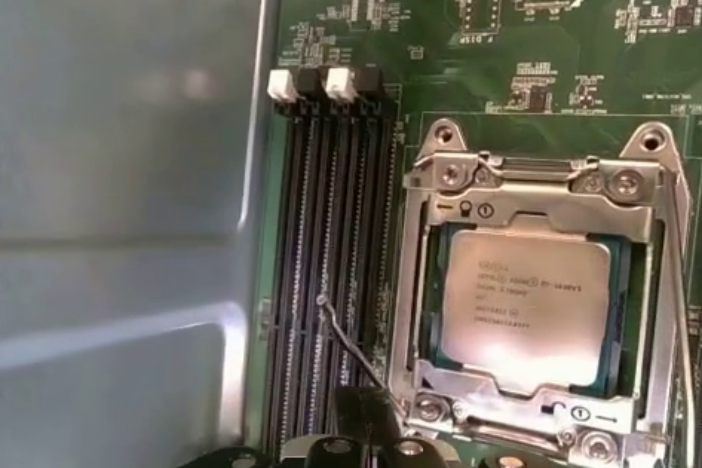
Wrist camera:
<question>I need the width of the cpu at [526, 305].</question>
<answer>4.3 cm.</answer>
